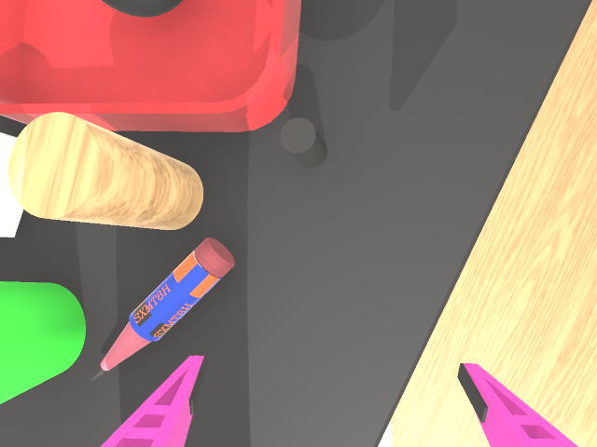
Let me know the depth of the cylinder near (x=99, y=177). (in inches) 5.1
Taking depth into account, what's the distance between the cylinder near (x=99, y=177) and the marker near (x=170, y=301)? (in inches) 2.9
Looking at this photo, what's the depth of the marker near (x=170, y=301)? (in inches) 7.2
Now find how far the surface at (x=474, y=342) is from the surface at (x=241, y=318). (in inches) 38.4
From this vantage point, how far off is the surface at (x=423, y=29)? (in inches) 7.2
The surface at (x=488, y=318) vs the surface at (x=169, y=261): how much deeper into the scene is the first? (in inches) 31.3
